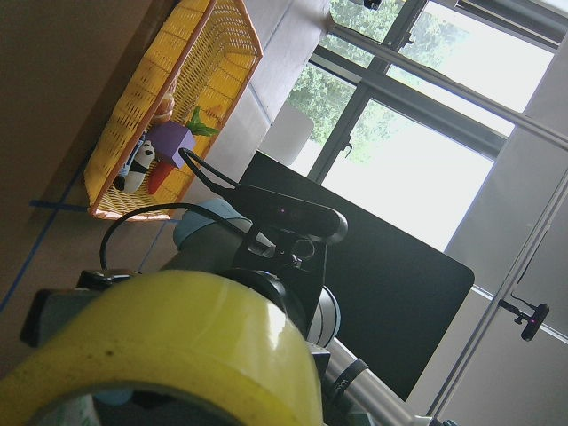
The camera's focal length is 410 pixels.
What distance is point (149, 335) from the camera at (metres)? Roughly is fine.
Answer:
Around 0.15 metres.
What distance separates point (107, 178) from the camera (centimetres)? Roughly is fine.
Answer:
Around 58 centimetres.
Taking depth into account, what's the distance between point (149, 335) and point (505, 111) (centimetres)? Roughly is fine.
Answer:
Around 143 centimetres.
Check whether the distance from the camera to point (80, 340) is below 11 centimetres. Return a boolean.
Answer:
False
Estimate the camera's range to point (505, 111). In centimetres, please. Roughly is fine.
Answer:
Around 131 centimetres.
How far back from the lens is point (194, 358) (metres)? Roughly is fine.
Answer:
Around 0.14 metres.
